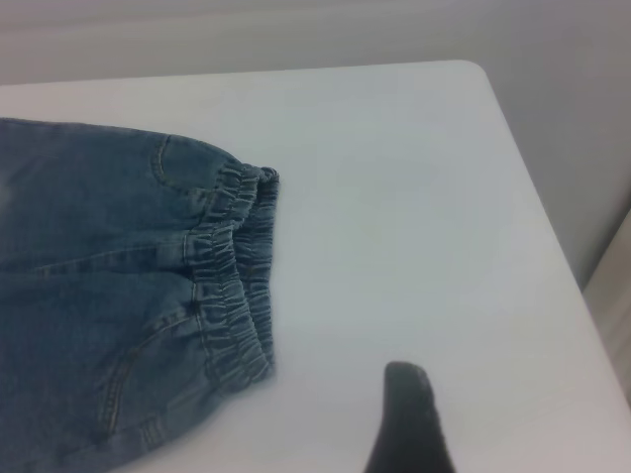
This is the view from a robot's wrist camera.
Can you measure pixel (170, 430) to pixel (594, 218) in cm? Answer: 81.3
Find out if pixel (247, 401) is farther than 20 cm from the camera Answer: yes
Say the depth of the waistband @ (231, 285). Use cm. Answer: 51.9
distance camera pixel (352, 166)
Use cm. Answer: 62.1
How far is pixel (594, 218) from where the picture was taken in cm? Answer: 101.1
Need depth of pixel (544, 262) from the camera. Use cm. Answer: 53.9
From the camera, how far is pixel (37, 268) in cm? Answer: 54.1
